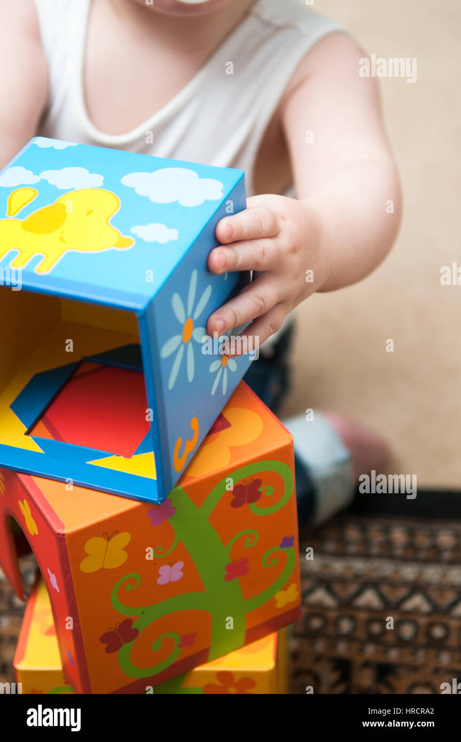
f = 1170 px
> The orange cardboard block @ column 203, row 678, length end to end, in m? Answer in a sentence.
The maximum extent of the orange cardboard block @ column 203, row 678 is roughly 0.150 meters.
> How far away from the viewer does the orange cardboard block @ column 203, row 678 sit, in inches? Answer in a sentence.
The range from the camera to the orange cardboard block @ column 203, row 678 is 25.5 inches.
